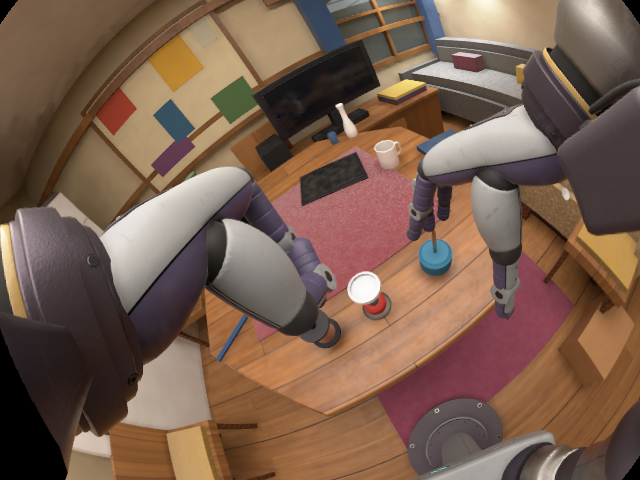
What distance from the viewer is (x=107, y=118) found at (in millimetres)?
1370

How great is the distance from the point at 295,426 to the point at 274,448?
0.857ft

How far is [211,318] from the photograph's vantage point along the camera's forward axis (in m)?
1.006

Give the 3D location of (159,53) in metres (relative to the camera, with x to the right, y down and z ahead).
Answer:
(-1.463, -1.700, 1.264)

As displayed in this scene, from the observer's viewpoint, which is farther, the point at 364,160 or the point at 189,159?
the point at 189,159

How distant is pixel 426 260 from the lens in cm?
64.4

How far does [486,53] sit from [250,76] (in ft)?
8.367

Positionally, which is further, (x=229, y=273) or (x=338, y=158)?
(x=338, y=158)

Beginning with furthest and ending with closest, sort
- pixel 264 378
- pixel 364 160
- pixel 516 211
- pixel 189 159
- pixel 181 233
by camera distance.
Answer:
1. pixel 189 159
2. pixel 364 160
3. pixel 264 378
4. pixel 516 211
5. pixel 181 233

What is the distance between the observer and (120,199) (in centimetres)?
201.0

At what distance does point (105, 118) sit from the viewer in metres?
1.357

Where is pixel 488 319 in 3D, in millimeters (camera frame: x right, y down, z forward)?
(1012, 477, 1085)

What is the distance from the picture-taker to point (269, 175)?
1564 mm

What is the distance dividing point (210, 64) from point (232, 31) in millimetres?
427

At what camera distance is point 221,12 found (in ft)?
4.300

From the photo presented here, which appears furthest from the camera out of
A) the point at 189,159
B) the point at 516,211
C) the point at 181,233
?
the point at 189,159

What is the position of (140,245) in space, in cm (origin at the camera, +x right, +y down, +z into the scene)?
(-4.7, 0.1, 4.9)

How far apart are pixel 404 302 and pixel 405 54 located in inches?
119.98

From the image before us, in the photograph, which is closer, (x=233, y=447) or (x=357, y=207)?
(x=357, y=207)

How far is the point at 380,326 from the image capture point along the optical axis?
0.663 m

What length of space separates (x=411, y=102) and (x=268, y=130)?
4.427ft

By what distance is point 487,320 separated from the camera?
108.5 centimetres
